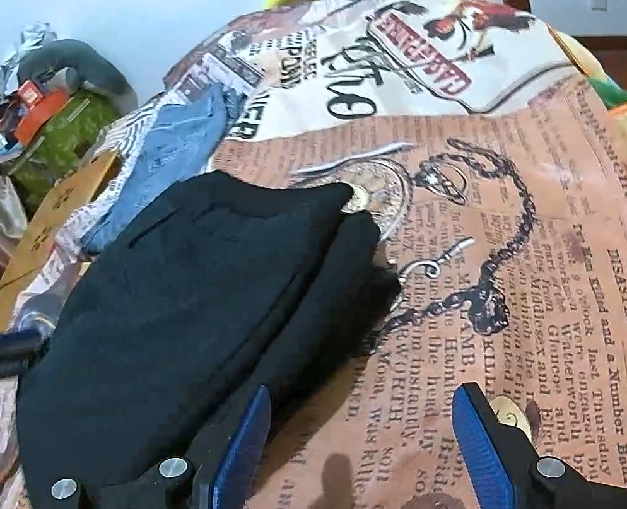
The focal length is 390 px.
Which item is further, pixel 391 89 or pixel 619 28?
pixel 619 28

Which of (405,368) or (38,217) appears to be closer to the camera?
(405,368)

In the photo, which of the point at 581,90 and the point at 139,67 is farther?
the point at 139,67

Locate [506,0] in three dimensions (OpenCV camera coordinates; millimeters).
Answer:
(442, -646, 724)

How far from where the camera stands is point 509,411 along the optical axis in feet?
0.508

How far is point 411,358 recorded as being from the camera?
181 millimetres

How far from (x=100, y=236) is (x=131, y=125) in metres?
0.700

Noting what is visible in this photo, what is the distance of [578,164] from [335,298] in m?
0.234

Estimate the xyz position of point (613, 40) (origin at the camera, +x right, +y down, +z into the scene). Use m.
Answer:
(1.292, -1.034, 1.173)

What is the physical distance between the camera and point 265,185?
375 millimetres

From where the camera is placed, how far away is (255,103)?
47.0cm

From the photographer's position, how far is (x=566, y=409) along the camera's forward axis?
153mm

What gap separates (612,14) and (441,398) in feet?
6.323

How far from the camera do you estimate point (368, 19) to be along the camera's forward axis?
22.05 inches

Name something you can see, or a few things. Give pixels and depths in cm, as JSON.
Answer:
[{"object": "bedspread", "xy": [590, 289], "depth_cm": 19.6}]

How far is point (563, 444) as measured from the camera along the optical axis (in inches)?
5.50

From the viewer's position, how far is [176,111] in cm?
63.8

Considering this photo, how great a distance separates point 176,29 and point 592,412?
1801 mm
